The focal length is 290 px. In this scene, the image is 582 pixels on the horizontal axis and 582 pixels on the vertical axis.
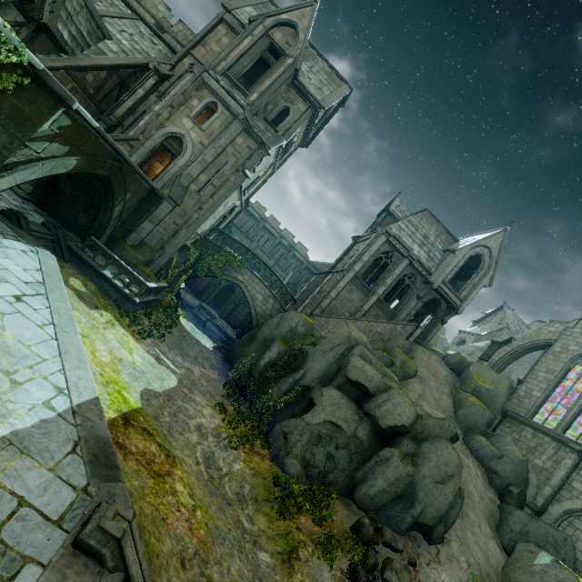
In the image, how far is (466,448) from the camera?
18234 millimetres

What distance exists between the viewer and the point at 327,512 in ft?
38.2

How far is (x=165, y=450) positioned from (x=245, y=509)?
388 centimetres

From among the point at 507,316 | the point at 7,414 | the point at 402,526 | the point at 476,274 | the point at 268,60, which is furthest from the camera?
the point at 507,316

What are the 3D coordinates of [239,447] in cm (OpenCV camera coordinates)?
(-226, 690, 1280)

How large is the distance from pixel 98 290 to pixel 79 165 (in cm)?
603

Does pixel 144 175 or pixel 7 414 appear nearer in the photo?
pixel 7 414

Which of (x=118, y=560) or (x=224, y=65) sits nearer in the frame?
(x=118, y=560)

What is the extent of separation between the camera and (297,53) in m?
20.0

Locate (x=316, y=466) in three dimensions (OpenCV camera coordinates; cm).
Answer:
(122, 824, 1370)

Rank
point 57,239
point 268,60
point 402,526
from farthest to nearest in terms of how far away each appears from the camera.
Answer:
point 268,60
point 57,239
point 402,526

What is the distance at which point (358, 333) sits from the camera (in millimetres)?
19547

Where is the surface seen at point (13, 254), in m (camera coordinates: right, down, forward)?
(-9.09, -1.21, 9.52)

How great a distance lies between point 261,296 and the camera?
78.4 feet

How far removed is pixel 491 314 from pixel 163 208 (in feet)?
223

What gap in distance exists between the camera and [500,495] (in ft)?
58.0

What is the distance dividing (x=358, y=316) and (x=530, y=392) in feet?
47.3

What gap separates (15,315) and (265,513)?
397 inches

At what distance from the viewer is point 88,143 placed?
34.2 feet

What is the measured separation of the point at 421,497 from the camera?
12.3 metres

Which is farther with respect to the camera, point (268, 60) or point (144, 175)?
point (268, 60)

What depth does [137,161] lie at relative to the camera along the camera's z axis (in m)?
18.7

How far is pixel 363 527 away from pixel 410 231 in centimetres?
2569
